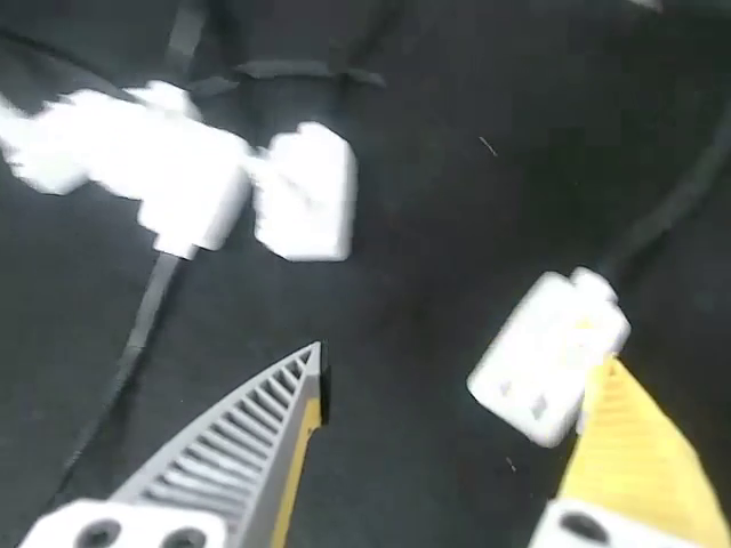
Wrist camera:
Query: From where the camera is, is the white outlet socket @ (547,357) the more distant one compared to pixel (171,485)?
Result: yes
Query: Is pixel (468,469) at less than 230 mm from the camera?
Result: yes
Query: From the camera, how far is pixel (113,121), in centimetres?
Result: 21.5 cm
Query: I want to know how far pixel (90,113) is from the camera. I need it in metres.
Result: 0.227 m
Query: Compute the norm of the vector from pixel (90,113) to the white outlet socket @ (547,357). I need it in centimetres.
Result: 21.0 cm
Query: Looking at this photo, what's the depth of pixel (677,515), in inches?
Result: 2.9 in
